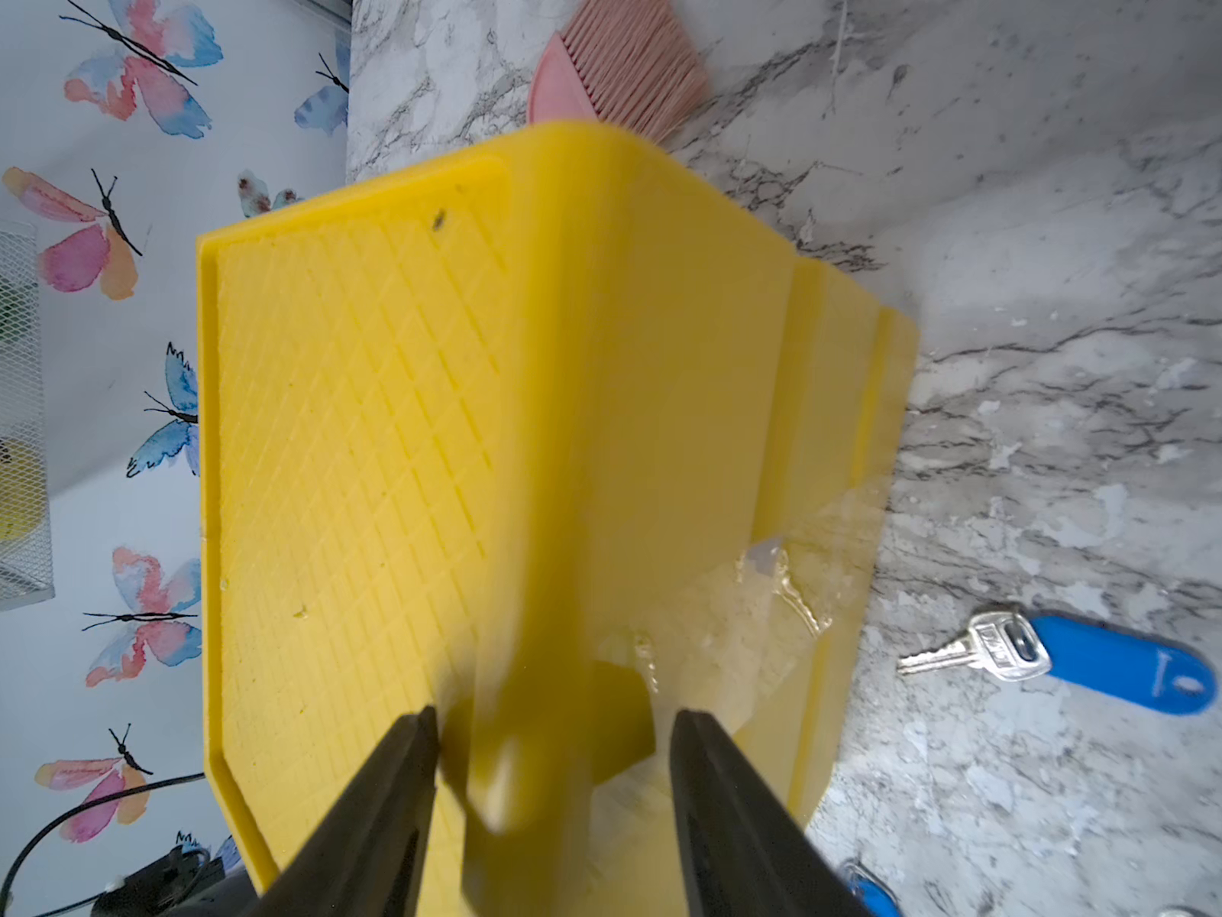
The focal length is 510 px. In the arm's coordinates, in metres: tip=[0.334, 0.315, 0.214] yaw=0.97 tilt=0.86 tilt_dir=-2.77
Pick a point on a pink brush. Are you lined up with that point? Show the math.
Pink brush: pixel (621, 71)
Going straight down, the gripper lands at: (543, 748)
Offset right in the image: about -0.120 m, after correcting for the viewing angle (in raw pixels, the point is right of the landing spot)
Offset up in the image: about 0.262 m
Image right, in the arm's axes = (cos(yaw), sin(yaw)) = (cos(0.97), sin(0.97)) = (0.565, 0.825)
Image up, in the arm's axes = (-sin(yaw), cos(yaw)) = (-0.825, 0.565)
Move = offset right * image right + offset up * image up = -0.120 * (0.565, 0.825) + 0.262 * (-0.825, 0.565) = (-0.284, 0.049) m
Target = tip + move = (0.334, 0.315) + (-0.284, 0.049) = (0.050, 0.364) m
Length of the move = sqrt((-0.284)^2 + 0.049^2) = 0.288 m
Lined up (within 0.02 m)? 0.288 >= 0.02, so no
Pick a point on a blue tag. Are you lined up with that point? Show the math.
Blue tag: pixel (1140, 670)
Going straight down, the gripper lands at: (543, 748)
Offset right in the image: about 0.092 m
Offset up in the image: about -0.022 m, after correcting for the viewing angle (in raw pixels, the point is above the landing spot)
Image right, in the arm's axes = (cos(yaw), sin(yaw)) = (cos(0.97), sin(0.97)) = (0.565, 0.825)
Image up, in the arm's axes = (-sin(yaw), cos(yaw)) = (-0.825, 0.565)
Move = offset right * image right + offset up * image up = 0.092 * (0.565, 0.825) + (-0.022) * (-0.825, 0.565) = (0.070, 0.063) m
Target = tip + move = (0.334, 0.315) + (0.070, 0.063) = (0.404, 0.378) m
Length of the move = sqrt(0.070^2 + 0.063^2) = 0.094 m
Lined up (within 0.02 m)? 0.094 >= 0.02, so no
